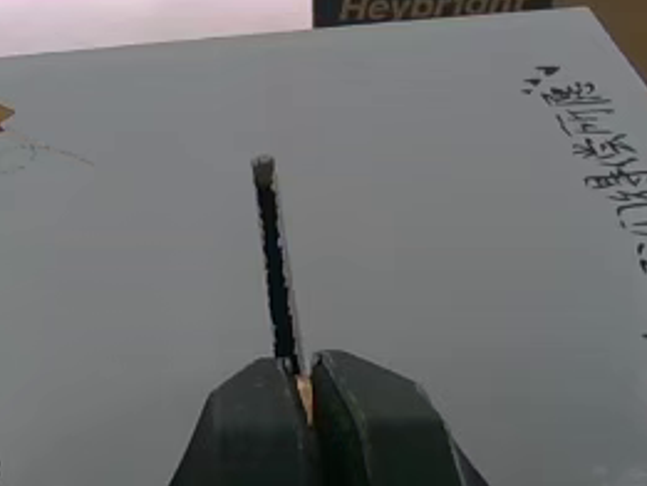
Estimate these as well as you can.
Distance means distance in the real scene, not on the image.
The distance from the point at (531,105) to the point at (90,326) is 8.2 centimeters.
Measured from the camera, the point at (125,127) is 16.0 centimeters away.
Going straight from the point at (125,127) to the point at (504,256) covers 6.5 centimeters.
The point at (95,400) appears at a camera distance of 11.3 centimeters.
